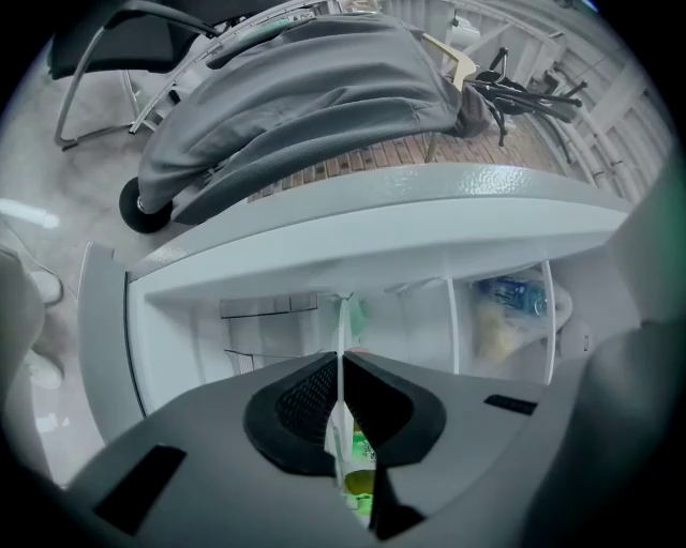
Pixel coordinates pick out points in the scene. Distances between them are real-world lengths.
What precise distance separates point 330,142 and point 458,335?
57.4 cm

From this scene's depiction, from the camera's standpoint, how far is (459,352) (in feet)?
1.331

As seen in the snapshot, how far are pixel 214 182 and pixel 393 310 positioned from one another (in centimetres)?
51.2

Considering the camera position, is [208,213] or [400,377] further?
[208,213]

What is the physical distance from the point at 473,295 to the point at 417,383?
1.598 feet

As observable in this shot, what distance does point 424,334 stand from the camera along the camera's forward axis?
436 mm

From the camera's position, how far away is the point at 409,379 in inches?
2.64

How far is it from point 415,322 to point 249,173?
1.716 feet

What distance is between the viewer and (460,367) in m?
0.399

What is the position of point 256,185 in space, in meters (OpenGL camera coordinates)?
(-0.126, 0.134, -0.212)

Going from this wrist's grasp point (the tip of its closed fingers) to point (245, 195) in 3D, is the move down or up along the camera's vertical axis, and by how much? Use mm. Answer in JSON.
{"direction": "up", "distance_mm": 179}

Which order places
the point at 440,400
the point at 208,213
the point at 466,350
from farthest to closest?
the point at 466,350
the point at 208,213
the point at 440,400

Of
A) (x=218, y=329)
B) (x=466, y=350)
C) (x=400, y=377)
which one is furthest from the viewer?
(x=466, y=350)

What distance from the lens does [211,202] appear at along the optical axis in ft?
0.689

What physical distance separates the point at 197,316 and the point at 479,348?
652 mm

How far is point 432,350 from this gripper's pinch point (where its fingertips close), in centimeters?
45.2

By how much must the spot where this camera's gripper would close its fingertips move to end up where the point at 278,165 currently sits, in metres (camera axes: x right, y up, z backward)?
(-0.095, 0.207, -0.086)

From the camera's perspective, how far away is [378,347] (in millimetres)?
459

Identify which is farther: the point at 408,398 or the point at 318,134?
the point at 318,134

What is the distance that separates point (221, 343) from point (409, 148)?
0.915m

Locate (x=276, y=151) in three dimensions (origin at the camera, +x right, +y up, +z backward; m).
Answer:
(-0.097, 0.186, -0.201)

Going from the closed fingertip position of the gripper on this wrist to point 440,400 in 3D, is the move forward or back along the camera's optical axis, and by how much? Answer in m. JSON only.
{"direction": "back", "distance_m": 0.061}

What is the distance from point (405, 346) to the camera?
44.5 cm

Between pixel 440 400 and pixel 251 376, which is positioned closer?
pixel 440 400

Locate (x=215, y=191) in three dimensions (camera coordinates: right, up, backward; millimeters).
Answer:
(-192, 129, -199)

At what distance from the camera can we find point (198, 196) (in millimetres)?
196

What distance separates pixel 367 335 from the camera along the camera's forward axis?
0.469 metres
